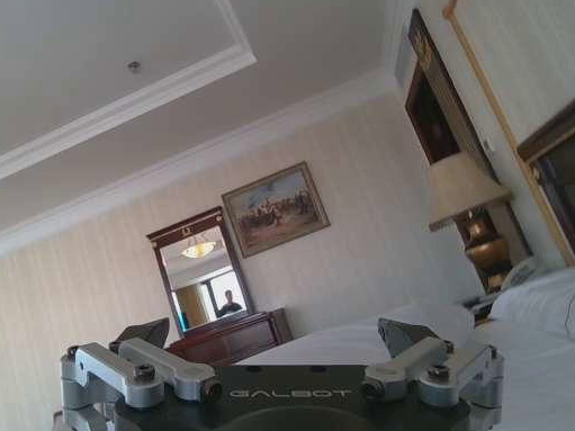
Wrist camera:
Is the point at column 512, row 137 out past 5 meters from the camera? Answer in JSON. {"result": false}
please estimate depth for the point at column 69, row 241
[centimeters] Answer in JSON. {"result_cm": 407.2}
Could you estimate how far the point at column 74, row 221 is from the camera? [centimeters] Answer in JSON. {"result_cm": 409.2}
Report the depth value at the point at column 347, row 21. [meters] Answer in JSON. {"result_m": 2.973}
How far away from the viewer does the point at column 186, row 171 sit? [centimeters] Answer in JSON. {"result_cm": 399.2}
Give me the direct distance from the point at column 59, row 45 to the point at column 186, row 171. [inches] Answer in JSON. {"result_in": 69.9}
